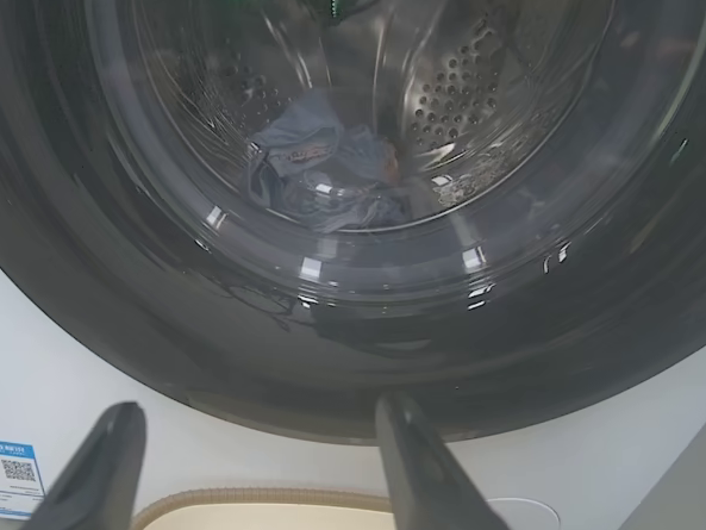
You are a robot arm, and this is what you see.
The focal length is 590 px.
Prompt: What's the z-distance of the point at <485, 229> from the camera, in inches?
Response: 14.2

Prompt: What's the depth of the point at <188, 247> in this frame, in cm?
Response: 32.9

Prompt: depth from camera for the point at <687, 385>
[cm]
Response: 41.9

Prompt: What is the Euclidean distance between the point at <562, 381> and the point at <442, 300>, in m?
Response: 0.081

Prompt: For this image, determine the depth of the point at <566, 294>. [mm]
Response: 341

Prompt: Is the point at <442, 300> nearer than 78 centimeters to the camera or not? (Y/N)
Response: Y

